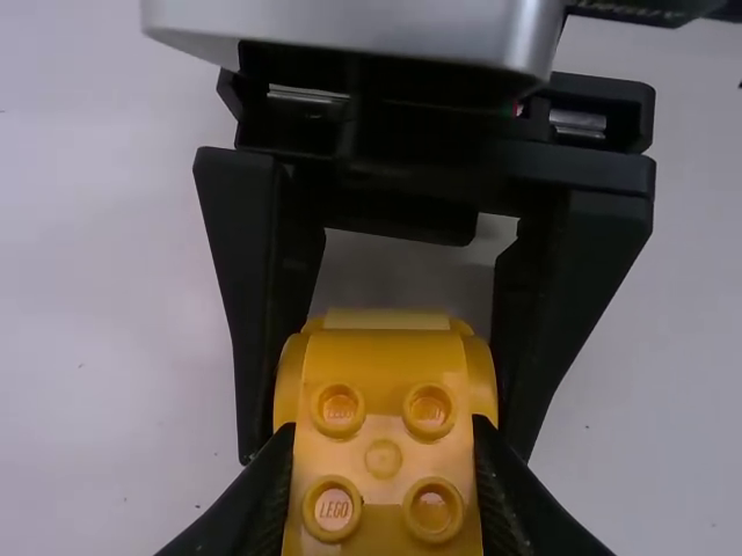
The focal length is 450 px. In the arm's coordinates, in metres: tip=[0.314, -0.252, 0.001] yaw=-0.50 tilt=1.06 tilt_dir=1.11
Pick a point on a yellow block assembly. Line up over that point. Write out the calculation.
Yellow block assembly: at (383, 459)
Where the gripper would land: (383, 446)
Gap right in the picture ≈ 0.001 m
Gap up in the picture ≈ -0.005 m
Picture right, in the arm's axes = (cos(yaw), sin(yaw)) = (cos(-0.50), sin(-0.50)) = (0.878, -0.479)
Picture up, in the arm's axes = (-sin(yaw), cos(yaw)) = (0.479, 0.878)
Move = gap right × picture right + gap up × picture up = 0.001 × (0.878, -0.479) + (-0.005) × (0.479, 0.878) = (-0.002, -0.005) m
New position = tip + move = (0.314, -0.252) + (-0.002, -0.005) = (0.312, -0.257) m
Distance to move = √((-0.002)² + (-0.005)²) = 0.005 m
Lined up already (within 0.02 m)? 0.005 < 0.02, so yes
